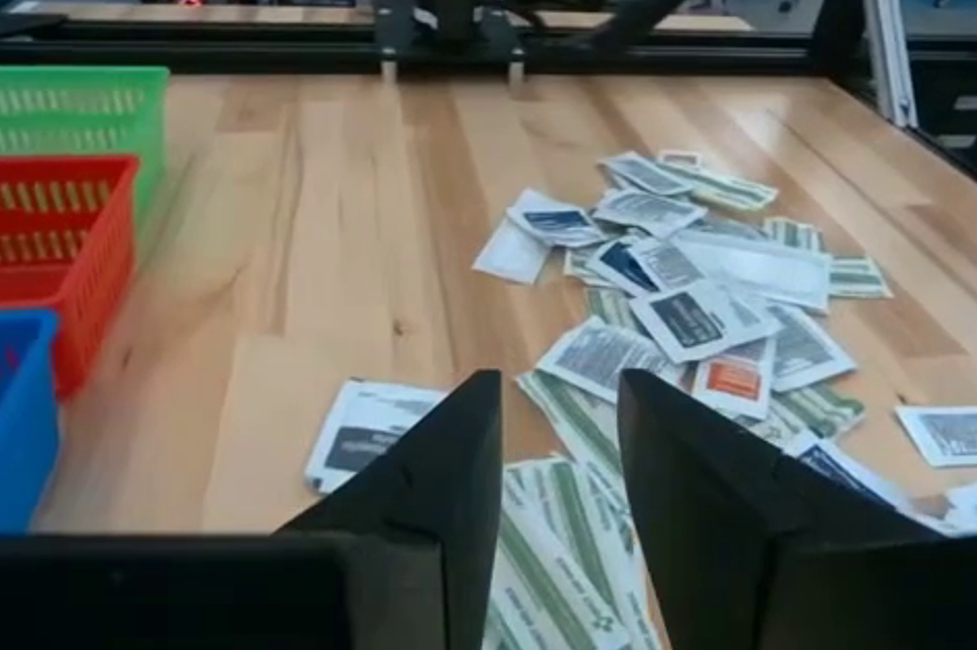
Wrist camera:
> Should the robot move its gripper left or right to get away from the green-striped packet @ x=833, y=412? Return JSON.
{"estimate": "left"}
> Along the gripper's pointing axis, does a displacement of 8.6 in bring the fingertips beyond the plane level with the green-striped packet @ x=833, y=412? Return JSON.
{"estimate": true}
